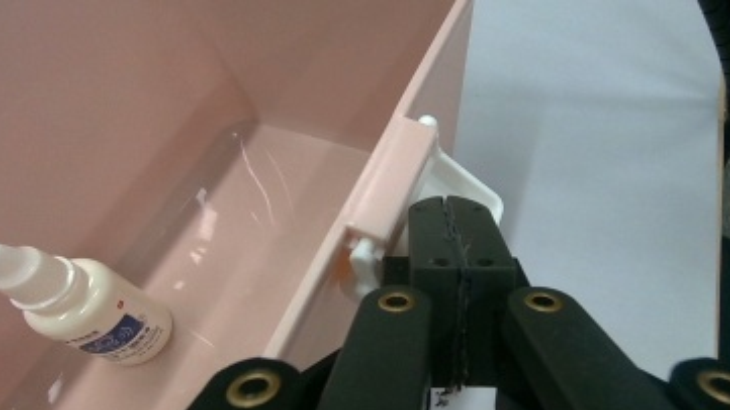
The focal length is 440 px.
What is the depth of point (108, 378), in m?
0.195
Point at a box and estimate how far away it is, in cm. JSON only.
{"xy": [138, 81], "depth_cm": 20.9}
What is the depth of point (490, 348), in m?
0.084
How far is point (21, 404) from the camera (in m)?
0.189
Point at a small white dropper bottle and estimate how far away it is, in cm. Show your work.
Location: (83, 314)
Edges: (61, 343), (90, 259)
Size in pixels = √((90 − 61)² + (343 − 259)²) = 89 px
True size ≈ 3.1 cm
Distance = focal length × true size / size in pixels = 440 × 3.1 / 89 = 15.3 cm
